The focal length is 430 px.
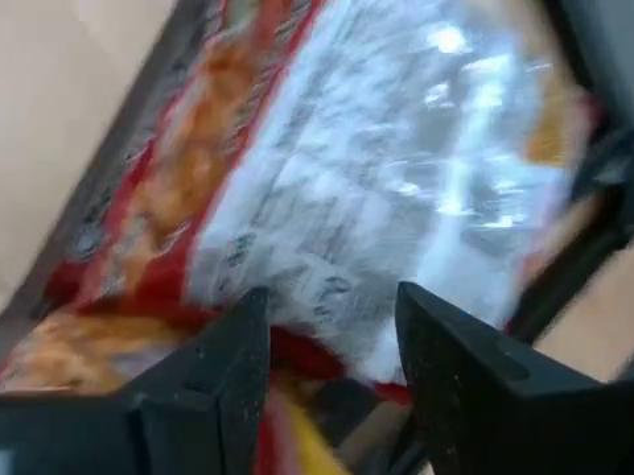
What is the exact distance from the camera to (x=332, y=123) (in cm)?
11.1

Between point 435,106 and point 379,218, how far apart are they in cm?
3.7

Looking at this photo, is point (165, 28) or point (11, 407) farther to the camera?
point (165, 28)

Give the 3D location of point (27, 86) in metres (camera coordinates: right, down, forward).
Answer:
(-0.119, -0.062, 0.167)

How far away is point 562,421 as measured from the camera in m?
0.052

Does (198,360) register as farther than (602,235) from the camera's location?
No

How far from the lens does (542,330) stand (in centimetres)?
27.7

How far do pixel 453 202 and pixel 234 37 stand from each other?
80 millimetres

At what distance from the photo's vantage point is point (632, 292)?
34.1 cm

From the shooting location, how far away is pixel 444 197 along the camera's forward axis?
0.399ft

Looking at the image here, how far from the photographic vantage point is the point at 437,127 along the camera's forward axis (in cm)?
12.2

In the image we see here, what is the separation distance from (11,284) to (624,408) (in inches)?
7.96

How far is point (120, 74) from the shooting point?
18.1 cm

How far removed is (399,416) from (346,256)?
18.0 cm

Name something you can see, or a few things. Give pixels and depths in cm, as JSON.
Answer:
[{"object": "red-and-silver packet", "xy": [370, 198], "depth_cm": 11.3}]

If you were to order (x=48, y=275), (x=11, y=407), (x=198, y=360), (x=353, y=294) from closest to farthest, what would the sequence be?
(x=11, y=407) → (x=198, y=360) → (x=353, y=294) → (x=48, y=275)

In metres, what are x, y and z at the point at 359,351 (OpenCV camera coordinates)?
(0.011, 0.031, 0.115)

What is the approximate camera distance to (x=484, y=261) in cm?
12.9
